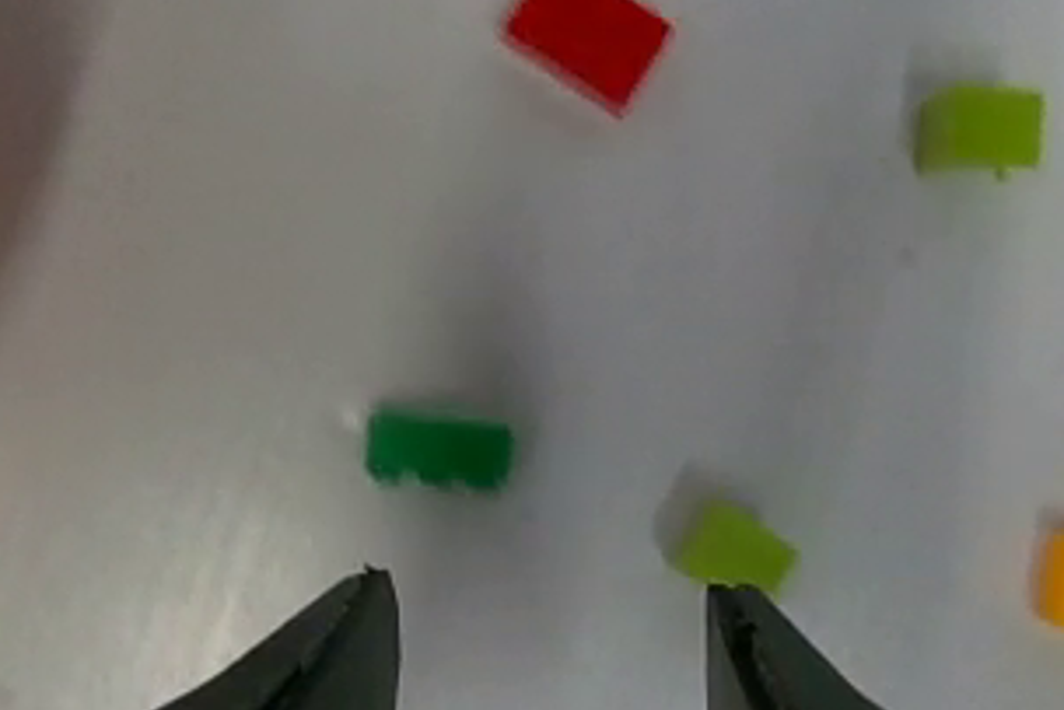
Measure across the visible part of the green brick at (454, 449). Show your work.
Actual size ≈ 2.4 cm
Edges: (364, 442), (511, 454)
Size in the image = sqrt((511 - 364)^2 + (454 - 442)^2) = 147 px
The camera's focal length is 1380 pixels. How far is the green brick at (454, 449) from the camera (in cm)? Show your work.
Depth = focal length * actual size / size in the image = 1380 * 2.4 / 147 = 22.5 cm
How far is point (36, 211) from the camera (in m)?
0.222
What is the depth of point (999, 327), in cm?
23.8
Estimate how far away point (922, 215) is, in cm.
23.5
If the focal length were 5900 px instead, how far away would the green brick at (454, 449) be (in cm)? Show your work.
Depth = focal length * actual size / size in the image = 5900 * 2.4 / 147 = 96.3 cm
